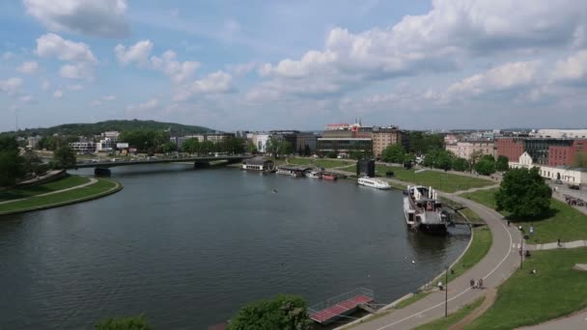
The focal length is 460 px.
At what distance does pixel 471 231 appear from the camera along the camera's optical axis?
175 ft

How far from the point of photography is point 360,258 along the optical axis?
1711 inches

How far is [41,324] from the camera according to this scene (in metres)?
29.3

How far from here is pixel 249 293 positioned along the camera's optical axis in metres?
34.1

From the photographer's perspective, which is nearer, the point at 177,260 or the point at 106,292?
the point at 106,292

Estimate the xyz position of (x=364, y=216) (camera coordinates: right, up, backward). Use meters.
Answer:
(10.10, -7.35, -65.19)

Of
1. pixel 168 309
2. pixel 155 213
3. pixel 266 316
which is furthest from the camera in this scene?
pixel 155 213

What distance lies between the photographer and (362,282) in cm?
3675

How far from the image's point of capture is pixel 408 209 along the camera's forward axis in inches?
2403

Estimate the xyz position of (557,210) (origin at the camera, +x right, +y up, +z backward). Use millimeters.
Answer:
(31509, -5472, -54656)

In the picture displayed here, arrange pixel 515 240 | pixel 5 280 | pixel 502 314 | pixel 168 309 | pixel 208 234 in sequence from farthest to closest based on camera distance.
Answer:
pixel 208 234 > pixel 515 240 > pixel 5 280 > pixel 168 309 > pixel 502 314

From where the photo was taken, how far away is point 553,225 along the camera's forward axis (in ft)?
163

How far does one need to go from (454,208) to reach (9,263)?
55318 mm

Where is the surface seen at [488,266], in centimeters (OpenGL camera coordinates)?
(1564, -819, -3681)

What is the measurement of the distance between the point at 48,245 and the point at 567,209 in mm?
58626

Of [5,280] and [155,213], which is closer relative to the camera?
[5,280]

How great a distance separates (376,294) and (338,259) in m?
9.33

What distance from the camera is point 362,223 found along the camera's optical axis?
6012cm

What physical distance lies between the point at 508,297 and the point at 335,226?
30.3 metres

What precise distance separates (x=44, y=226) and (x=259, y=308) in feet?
156

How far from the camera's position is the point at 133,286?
3588cm

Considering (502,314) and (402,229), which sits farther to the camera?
(402,229)

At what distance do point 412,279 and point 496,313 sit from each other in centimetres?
1134
